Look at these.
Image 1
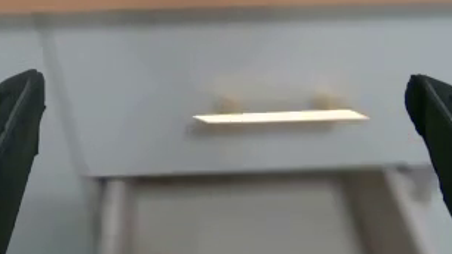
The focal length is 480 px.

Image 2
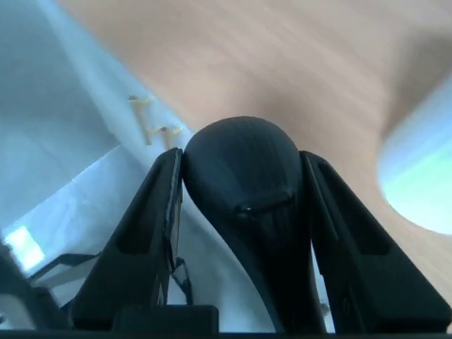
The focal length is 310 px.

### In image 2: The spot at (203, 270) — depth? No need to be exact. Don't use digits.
one hundred nine centimetres

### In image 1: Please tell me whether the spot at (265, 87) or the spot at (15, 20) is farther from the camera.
the spot at (265, 87)

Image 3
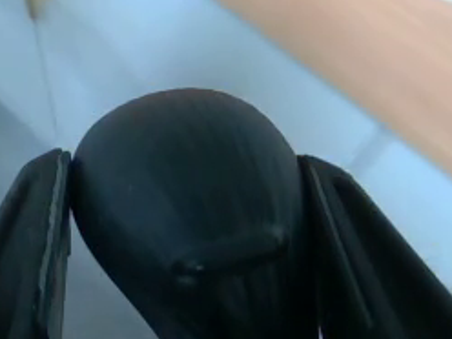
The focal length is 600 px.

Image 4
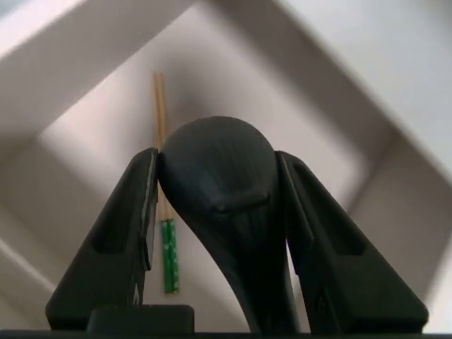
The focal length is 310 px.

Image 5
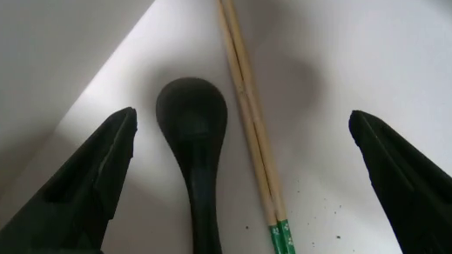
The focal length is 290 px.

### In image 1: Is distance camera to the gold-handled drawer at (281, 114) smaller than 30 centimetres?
no

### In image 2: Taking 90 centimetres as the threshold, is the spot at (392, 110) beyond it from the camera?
no

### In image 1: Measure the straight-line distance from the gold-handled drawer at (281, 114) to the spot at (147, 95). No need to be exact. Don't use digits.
twelve centimetres

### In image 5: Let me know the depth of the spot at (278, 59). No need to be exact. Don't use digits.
twenty-one centimetres

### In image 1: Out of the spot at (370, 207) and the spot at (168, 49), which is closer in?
the spot at (168, 49)

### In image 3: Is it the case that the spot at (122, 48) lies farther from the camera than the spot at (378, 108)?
yes

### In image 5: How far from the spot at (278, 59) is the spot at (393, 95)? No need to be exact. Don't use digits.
nine centimetres

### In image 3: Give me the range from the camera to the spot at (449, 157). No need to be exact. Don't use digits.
thirty-nine centimetres

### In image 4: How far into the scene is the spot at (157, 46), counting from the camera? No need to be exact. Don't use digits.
thirty-three centimetres

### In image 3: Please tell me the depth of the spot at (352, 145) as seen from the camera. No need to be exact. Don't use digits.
forty-two centimetres

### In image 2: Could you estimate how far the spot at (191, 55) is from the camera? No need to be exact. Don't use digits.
forty-five centimetres

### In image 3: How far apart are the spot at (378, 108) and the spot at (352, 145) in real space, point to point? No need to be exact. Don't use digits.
four centimetres

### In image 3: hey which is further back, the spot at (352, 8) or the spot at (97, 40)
the spot at (97, 40)

